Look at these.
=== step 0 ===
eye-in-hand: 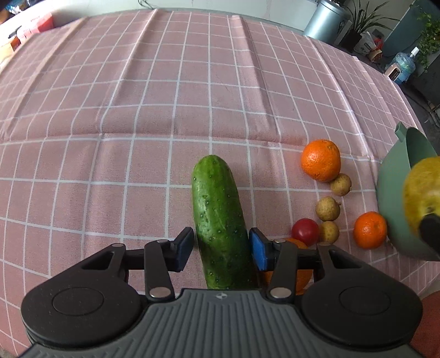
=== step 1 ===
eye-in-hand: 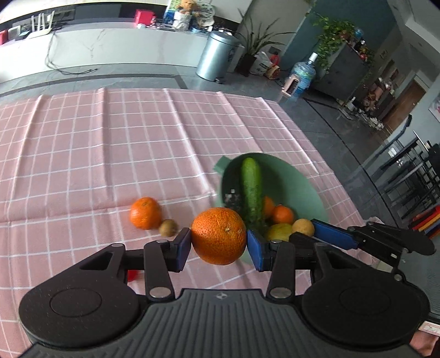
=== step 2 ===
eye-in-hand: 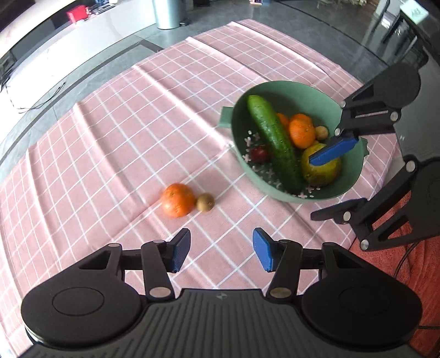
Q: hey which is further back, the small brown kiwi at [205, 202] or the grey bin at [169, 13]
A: grey bin
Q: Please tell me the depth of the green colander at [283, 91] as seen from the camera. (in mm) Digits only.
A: 295
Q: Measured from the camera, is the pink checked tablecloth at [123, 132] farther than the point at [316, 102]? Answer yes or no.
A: Yes.
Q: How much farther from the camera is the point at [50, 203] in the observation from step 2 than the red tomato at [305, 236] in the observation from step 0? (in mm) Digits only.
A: 124
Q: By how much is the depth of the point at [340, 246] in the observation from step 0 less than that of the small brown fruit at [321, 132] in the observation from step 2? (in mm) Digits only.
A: 111
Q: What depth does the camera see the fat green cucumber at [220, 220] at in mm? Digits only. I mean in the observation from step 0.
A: 135
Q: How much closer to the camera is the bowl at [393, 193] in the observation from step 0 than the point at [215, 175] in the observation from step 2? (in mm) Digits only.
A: 133
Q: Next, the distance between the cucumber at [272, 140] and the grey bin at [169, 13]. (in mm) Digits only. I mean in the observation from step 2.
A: 1489
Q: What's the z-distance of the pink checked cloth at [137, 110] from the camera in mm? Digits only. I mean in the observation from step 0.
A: 196
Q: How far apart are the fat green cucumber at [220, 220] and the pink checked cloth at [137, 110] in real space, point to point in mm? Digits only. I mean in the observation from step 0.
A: 148
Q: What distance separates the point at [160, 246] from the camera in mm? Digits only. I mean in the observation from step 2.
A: 107
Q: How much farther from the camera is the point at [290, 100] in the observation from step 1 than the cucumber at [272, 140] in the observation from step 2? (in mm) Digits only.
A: 1706
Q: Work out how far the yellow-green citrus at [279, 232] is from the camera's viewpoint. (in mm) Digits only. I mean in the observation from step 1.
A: 291
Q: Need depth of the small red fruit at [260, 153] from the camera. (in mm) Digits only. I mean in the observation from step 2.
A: 298
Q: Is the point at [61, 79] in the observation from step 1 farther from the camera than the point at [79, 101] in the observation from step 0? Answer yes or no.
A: Yes.
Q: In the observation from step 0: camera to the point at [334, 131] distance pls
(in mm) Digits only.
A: 247
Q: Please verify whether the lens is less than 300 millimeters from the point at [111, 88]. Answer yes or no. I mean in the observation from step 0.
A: Yes.
